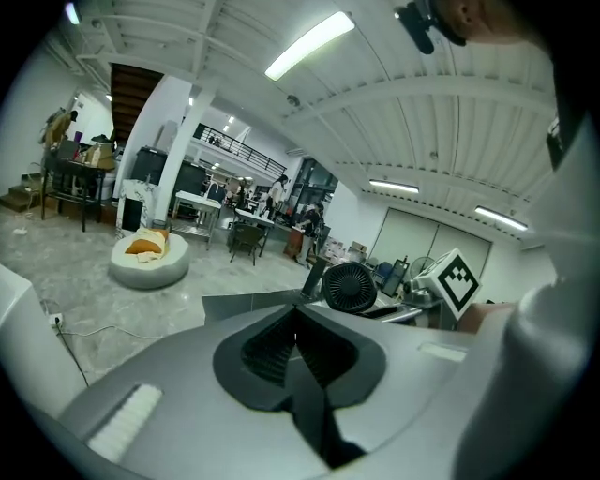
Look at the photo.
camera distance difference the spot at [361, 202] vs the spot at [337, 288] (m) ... 4.77
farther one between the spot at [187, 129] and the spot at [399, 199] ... spot at [399, 199]
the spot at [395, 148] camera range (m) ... 2.02
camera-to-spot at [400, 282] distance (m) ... 3.34
